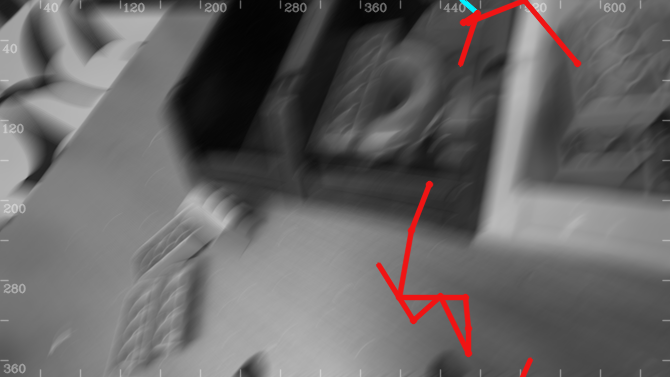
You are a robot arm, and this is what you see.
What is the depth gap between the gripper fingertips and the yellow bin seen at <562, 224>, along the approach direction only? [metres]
0.043 m
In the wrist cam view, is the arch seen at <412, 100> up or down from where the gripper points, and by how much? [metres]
0.073 m up
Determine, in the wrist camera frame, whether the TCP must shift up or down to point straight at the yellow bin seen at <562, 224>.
up
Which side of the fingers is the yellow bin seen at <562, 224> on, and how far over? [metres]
0.097 m to the right
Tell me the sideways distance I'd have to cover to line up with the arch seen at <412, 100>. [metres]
0.043 m to the right
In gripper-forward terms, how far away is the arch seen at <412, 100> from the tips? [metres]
0.120 m
